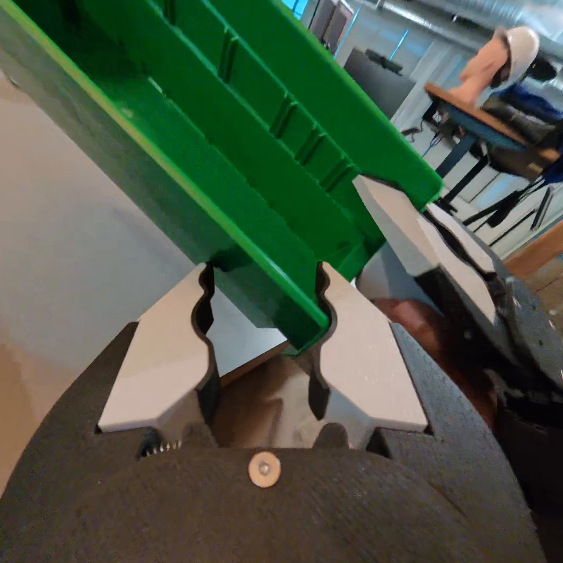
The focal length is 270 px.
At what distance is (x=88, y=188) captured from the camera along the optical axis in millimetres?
279

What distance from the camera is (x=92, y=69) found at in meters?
0.18

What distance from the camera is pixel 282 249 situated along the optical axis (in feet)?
0.66

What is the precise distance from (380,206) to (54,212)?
27.2cm

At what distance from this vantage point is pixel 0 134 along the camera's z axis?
27.0 centimetres

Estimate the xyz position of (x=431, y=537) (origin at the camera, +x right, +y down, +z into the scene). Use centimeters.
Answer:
(2.4, 4.1, 4.2)

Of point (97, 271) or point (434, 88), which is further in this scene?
point (434, 88)

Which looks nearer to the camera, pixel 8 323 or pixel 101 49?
pixel 8 323

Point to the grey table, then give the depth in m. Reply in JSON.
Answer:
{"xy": [38, 246], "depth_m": 0.201}

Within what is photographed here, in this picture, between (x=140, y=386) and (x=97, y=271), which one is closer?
(x=140, y=386)

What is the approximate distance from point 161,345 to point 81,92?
0.309ft

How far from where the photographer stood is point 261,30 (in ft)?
0.47

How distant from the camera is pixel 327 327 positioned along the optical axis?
0.346 ft

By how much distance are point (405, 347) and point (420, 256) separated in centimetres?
7.2

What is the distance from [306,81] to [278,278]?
0.382 ft

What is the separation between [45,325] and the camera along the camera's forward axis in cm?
16.4

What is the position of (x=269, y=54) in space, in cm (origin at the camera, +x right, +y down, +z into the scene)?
(-0.7, -12.3, 14.8)

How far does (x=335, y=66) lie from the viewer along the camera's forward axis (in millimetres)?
137

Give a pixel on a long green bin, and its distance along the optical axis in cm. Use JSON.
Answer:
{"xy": [233, 149], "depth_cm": 19.5}
